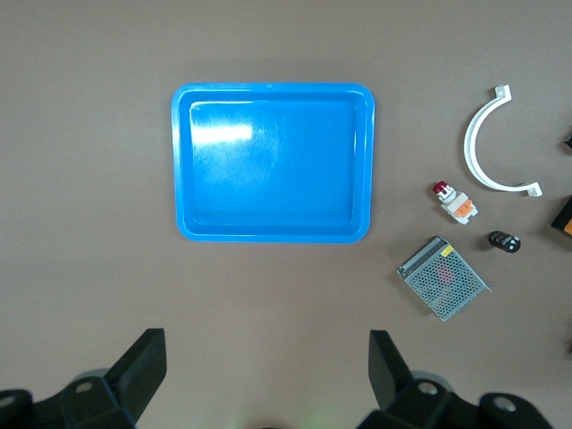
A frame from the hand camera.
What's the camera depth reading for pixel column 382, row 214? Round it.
62 cm

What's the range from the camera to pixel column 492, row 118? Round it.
59 cm

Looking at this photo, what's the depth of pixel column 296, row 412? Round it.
69 cm

